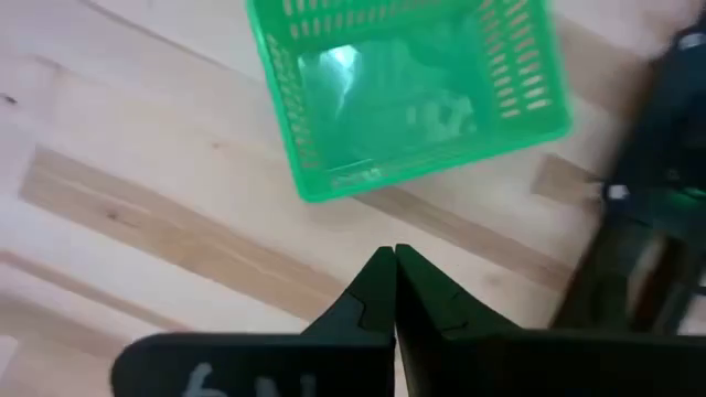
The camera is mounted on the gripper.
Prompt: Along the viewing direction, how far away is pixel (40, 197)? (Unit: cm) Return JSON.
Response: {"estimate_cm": 22.7}

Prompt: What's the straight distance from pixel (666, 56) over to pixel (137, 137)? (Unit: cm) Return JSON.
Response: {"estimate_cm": 34.2}

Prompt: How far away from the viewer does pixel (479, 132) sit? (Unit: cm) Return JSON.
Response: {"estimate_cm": 24.4}

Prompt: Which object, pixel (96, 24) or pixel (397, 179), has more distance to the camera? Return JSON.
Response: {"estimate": "pixel (96, 24)"}

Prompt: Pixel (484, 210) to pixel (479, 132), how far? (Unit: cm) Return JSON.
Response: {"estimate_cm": 5.3}

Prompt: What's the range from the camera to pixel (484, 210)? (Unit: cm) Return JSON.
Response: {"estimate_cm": 24.9}

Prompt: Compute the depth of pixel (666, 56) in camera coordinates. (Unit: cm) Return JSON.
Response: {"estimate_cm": 22.4}

